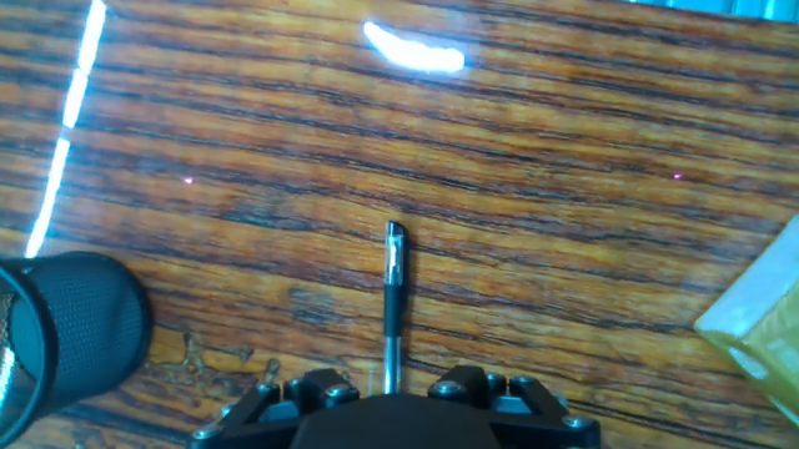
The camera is 33 cm above the table.
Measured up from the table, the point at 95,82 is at 0 cm.
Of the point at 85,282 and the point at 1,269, the point at 1,269 is higher.
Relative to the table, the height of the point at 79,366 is 6 cm.
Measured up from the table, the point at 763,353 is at 5 cm.
